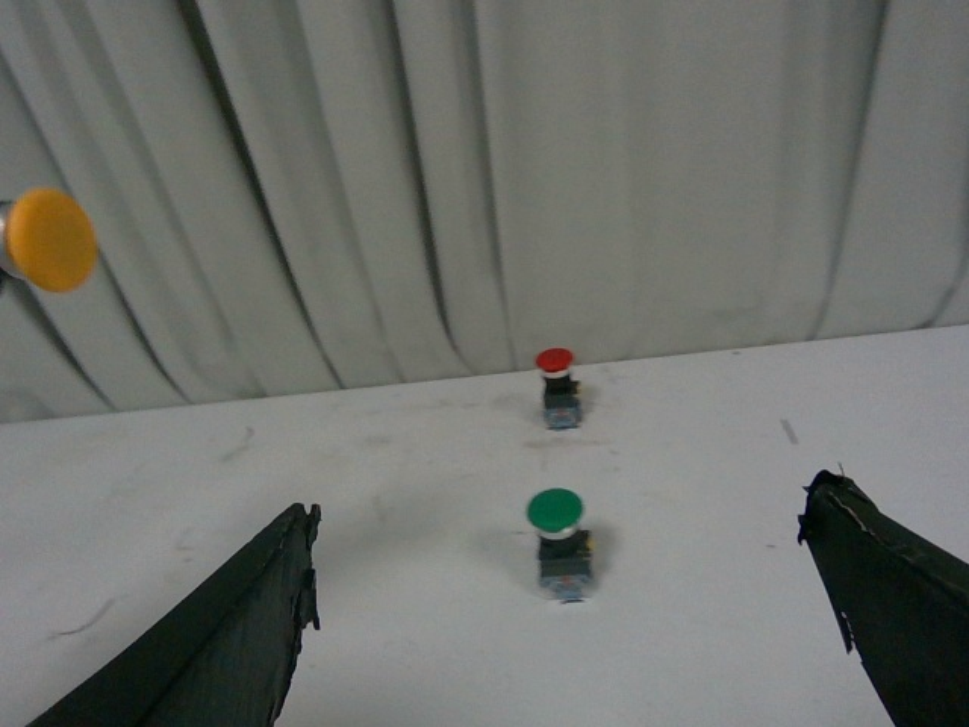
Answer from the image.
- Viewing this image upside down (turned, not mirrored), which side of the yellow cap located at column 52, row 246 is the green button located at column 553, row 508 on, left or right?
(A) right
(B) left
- (B)
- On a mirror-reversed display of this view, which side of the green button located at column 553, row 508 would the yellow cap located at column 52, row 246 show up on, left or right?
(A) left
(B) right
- (B)
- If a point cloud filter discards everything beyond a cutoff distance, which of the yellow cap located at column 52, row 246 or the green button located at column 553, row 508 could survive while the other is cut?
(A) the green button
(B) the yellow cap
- (B)
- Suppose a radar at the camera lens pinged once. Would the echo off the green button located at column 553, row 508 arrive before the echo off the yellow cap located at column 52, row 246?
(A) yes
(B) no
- (B)
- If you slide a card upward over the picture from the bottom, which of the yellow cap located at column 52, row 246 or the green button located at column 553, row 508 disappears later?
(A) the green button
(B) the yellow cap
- (B)
